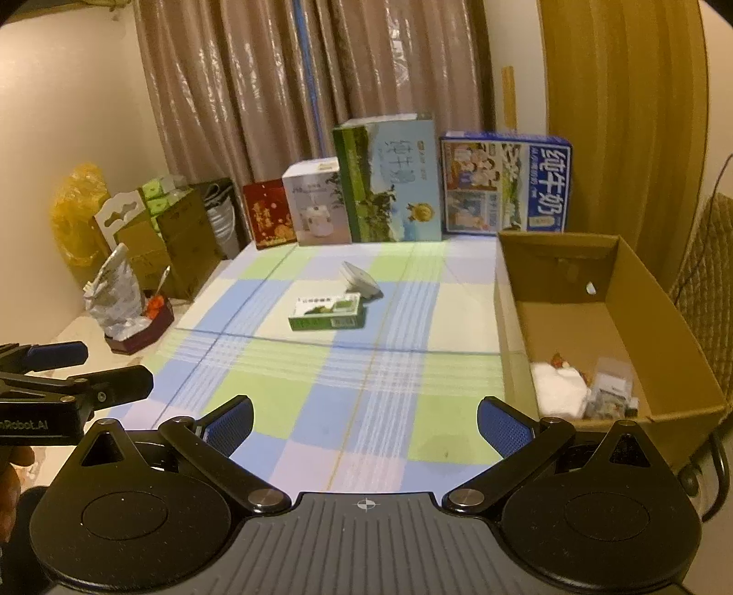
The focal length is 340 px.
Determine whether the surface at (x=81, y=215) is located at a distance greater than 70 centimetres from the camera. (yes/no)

yes

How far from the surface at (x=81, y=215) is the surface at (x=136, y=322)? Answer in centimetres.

65.5 centimetres

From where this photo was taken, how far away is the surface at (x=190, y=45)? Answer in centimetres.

119.8 centimetres

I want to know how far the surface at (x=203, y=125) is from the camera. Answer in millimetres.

1520 millimetres

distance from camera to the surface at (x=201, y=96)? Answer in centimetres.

139.7 centimetres

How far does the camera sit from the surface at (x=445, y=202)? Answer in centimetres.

70.0 centimetres

